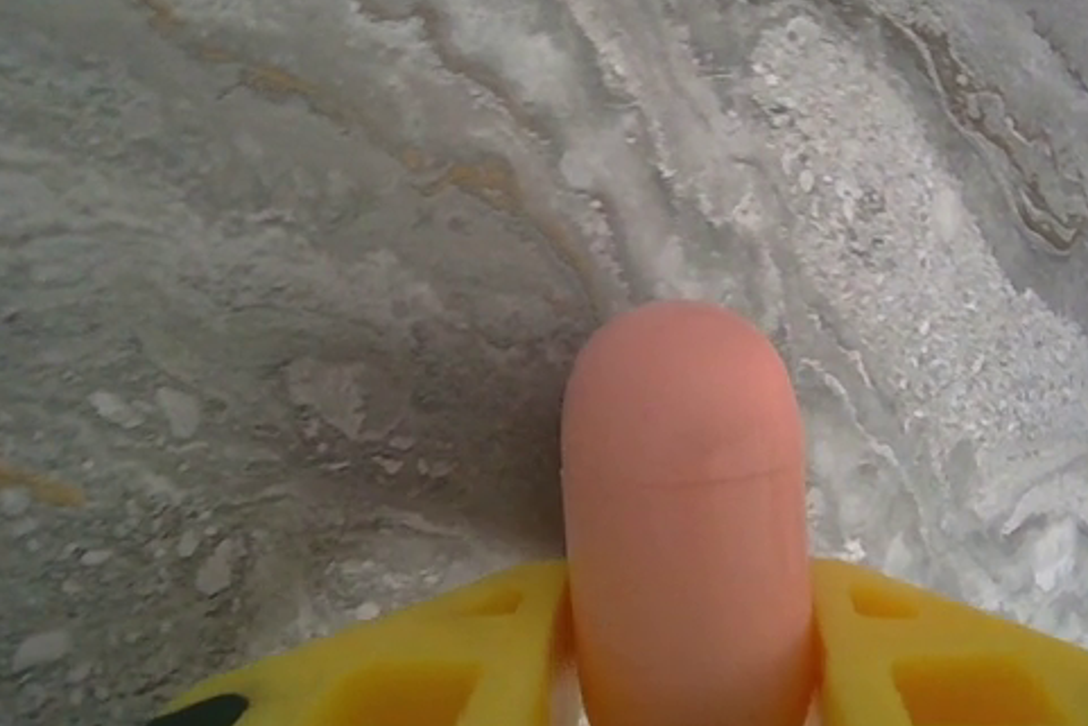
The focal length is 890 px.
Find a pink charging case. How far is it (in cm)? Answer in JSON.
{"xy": [688, 571], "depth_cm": 6.9}
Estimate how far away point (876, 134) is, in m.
0.177
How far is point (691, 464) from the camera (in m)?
0.070
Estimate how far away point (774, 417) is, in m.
0.075
